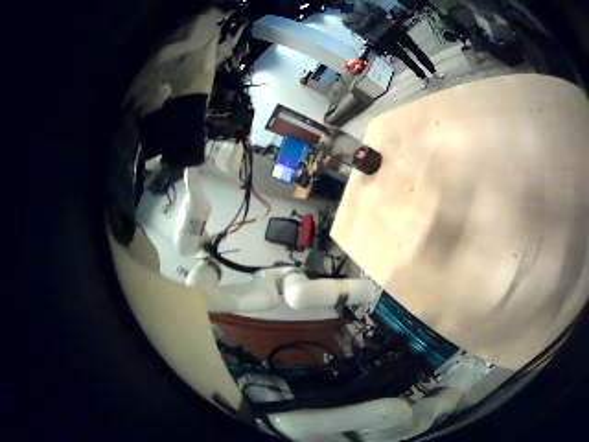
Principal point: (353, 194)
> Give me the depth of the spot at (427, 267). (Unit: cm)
It's about 30.1 cm away.
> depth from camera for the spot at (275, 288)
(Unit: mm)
319 mm, roughly.
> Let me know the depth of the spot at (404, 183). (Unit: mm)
That's 461 mm.
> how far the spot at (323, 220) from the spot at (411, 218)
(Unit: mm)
The distance is about 2456 mm.
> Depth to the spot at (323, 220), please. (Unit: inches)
Approximately 105.5 in.
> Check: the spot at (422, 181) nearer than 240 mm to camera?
No
